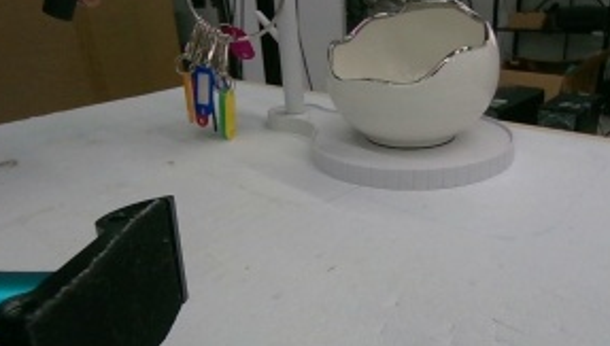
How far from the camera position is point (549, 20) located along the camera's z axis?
2.916 m

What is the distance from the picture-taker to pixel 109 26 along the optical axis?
6.008ft

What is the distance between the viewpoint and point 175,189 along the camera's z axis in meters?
0.361

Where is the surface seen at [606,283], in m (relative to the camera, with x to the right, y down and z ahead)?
(0.140, 0.051, 0.197)

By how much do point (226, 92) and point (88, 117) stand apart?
0.861 ft

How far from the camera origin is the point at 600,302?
18.7 cm

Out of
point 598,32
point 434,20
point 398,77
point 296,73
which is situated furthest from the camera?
point 598,32

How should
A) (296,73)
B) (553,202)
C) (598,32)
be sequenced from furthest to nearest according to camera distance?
(598,32)
(296,73)
(553,202)

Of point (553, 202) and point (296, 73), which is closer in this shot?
point (553, 202)

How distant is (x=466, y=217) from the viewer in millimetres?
270

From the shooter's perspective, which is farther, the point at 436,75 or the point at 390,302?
the point at 436,75

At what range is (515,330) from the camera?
179 millimetres

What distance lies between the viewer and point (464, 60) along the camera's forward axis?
30.4 cm

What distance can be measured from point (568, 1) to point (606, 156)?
3179mm

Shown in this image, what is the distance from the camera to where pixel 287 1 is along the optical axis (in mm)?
448

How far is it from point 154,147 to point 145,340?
41.4 cm

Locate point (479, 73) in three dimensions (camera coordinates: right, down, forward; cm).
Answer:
(12.1, -6.9, 31.4)

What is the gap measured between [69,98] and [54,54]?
16.6 cm

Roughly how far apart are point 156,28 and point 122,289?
2.039m

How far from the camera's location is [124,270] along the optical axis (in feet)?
0.244

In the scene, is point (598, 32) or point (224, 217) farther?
point (598, 32)

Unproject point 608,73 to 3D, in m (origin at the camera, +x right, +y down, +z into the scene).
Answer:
(1.698, -0.562, 2.438)

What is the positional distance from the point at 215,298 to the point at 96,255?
0.535 ft
